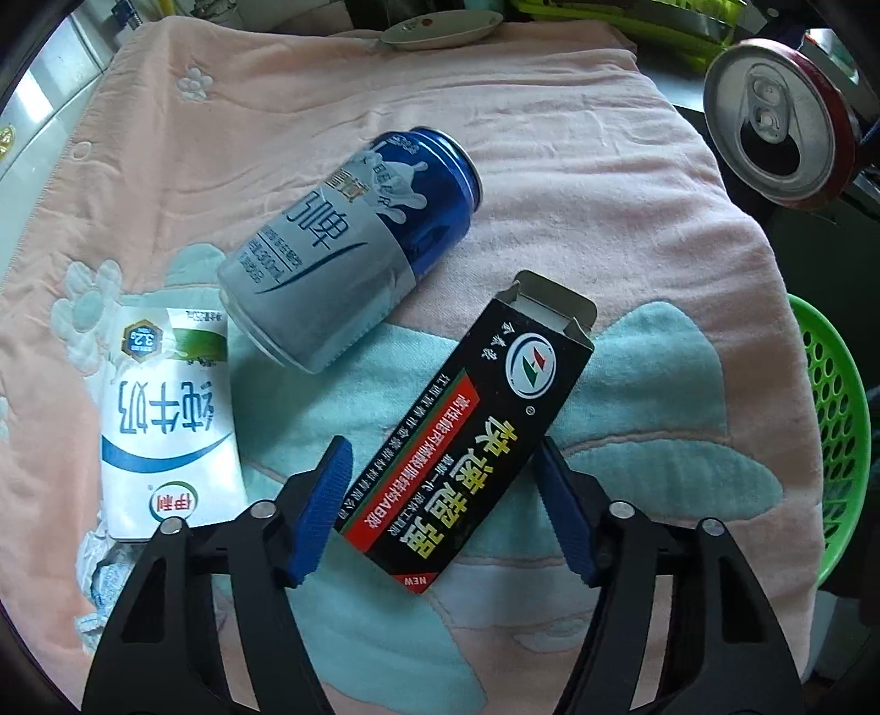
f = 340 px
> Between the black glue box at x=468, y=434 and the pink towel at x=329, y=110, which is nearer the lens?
The black glue box
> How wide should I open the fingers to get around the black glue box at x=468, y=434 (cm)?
Approx. 4.2 cm
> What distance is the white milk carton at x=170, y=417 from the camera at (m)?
Approx. 0.101 m
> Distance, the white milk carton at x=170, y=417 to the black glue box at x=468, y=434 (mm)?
Approx. 118 mm
